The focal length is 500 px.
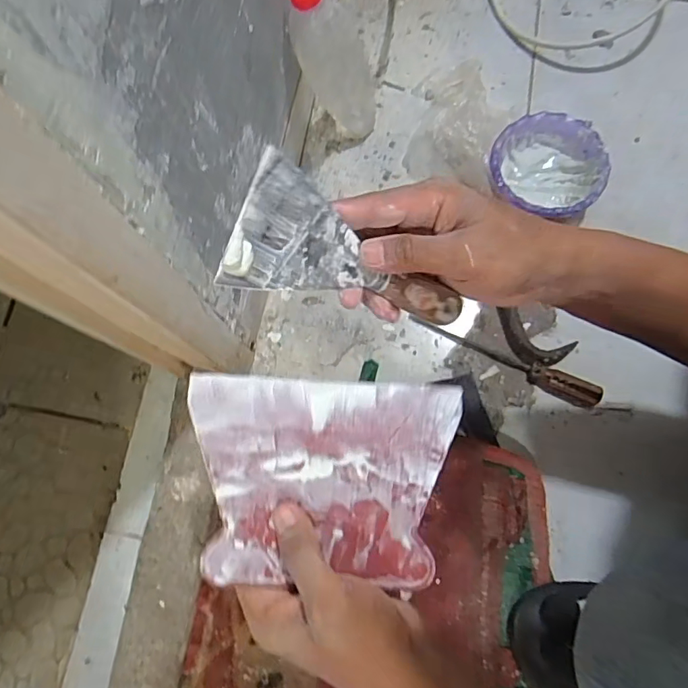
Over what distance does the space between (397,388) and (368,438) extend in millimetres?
38

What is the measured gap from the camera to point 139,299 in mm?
298

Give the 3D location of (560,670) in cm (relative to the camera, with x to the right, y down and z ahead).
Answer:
(20.2, 30.3, 46.3)

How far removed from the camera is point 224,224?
411mm

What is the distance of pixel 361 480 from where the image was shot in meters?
0.310

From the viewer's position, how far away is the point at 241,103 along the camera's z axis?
0.406 meters

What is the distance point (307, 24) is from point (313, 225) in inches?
11.75

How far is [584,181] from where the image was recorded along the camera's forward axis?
591 mm

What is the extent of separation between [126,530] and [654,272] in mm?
548

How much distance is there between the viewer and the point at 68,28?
20.4 cm

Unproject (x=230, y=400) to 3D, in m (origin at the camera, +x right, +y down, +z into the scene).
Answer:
(-0.072, 0.036, 0.316)

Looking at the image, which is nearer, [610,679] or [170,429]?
[610,679]

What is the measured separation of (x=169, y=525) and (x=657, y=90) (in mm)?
772

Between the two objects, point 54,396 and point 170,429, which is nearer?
point 170,429

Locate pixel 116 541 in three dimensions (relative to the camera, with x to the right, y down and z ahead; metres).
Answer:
(-0.248, 0.216, 0.542)

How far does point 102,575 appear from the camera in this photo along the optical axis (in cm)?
53.5

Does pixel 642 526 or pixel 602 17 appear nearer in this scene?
pixel 642 526

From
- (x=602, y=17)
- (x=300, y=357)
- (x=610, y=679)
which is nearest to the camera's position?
(x=610, y=679)

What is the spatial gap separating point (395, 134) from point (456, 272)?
42.8 centimetres

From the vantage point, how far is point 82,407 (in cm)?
60.3

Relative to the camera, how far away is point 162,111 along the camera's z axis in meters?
0.286

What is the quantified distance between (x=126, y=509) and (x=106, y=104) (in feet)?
1.469

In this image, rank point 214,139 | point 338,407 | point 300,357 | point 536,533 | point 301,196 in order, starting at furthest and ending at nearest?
point 300,357, point 536,533, point 214,139, point 338,407, point 301,196
